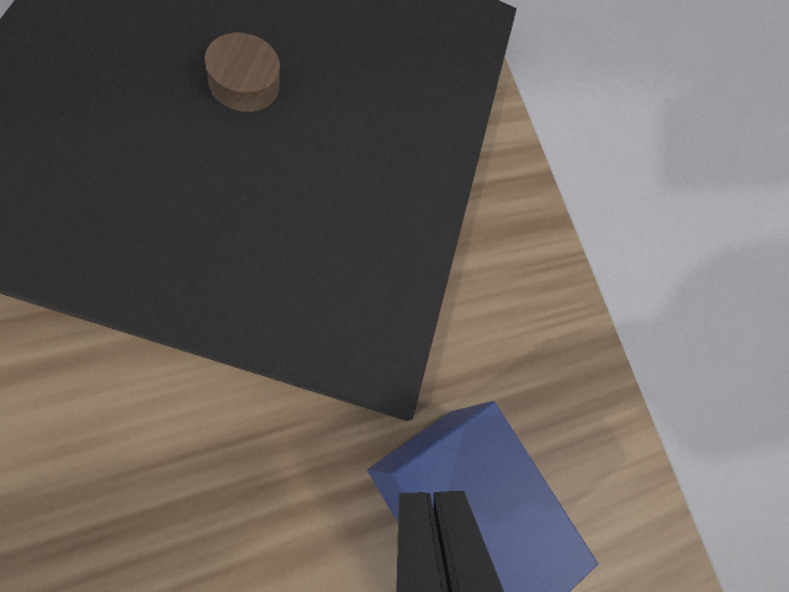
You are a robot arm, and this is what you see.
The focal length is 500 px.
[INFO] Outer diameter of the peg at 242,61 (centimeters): 2.5cm
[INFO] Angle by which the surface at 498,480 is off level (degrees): 0 deg
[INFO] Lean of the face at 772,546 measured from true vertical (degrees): 90 deg
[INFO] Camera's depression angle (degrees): 68 deg
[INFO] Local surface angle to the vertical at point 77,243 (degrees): 90 deg
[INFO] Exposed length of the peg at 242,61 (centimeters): 1.0cm
